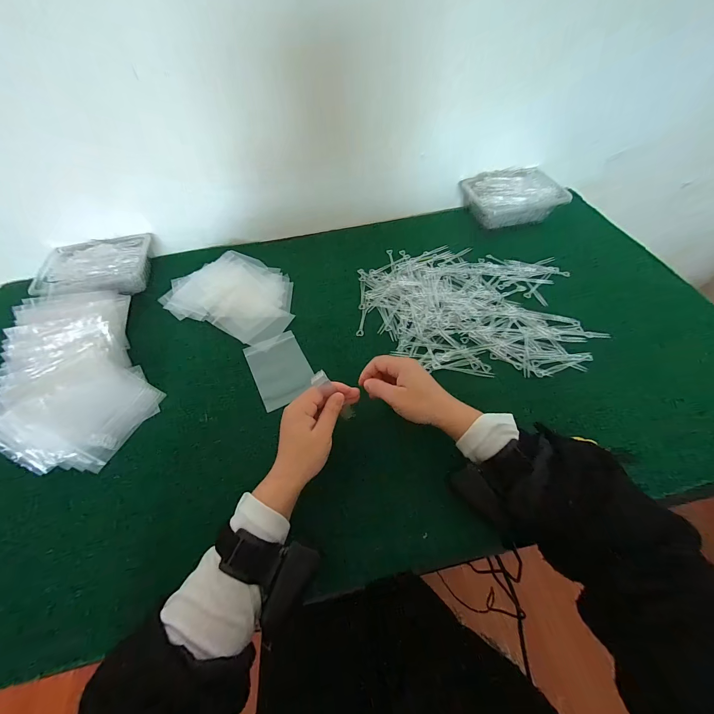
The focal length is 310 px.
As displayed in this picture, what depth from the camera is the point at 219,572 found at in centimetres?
27.7

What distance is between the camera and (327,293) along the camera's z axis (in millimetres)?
554

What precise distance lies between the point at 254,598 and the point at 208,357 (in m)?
0.321

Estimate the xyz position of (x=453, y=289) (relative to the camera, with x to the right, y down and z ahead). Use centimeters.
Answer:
(16.5, -11.7, 54.0)

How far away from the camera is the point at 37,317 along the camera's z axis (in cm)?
45.3

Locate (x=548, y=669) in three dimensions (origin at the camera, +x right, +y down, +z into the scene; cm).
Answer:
(25.6, 41.8, 41.9)

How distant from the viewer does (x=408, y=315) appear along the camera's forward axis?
0.510m

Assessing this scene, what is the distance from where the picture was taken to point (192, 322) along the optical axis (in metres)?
0.522

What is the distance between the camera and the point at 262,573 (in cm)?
29.5

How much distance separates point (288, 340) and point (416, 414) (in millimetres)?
245

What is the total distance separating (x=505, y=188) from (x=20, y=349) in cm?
81.9

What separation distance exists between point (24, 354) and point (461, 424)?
1.859 feet

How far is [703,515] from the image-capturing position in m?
1.121

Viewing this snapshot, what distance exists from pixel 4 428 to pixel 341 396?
0.395 m

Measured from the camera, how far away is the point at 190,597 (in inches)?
10.50

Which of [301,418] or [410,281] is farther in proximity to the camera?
[410,281]

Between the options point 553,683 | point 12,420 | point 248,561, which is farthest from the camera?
point 553,683

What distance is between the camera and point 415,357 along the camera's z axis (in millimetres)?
467

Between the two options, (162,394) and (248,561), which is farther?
(162,394)

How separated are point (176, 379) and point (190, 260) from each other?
304 mm

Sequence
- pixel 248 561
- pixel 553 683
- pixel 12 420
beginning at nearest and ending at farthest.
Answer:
pixel 248 561 < pixel 12 420 < pixel 553 683

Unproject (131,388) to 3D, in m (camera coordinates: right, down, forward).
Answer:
(-0.309, 0.043, 0.430)
